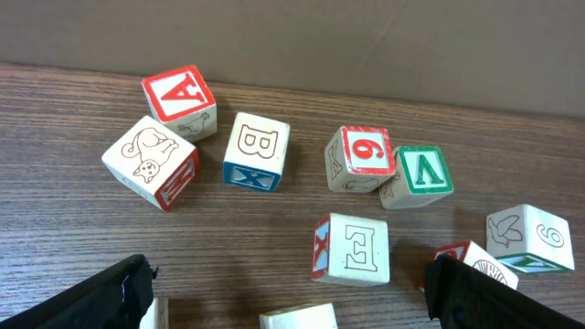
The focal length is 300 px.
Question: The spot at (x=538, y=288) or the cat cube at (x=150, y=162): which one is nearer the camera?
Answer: The cat cube at (x=150, y=162) is nearer.

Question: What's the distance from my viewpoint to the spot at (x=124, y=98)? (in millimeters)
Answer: It's about 182 millimeters away.

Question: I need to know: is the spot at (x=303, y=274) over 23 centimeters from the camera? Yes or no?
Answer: no

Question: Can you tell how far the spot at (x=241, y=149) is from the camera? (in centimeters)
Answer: About 15.0 centimeters.

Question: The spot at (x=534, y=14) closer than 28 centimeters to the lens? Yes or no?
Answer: yes

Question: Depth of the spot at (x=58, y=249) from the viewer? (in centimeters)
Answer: Roughly 14.1 centimeters from the viewpoint.

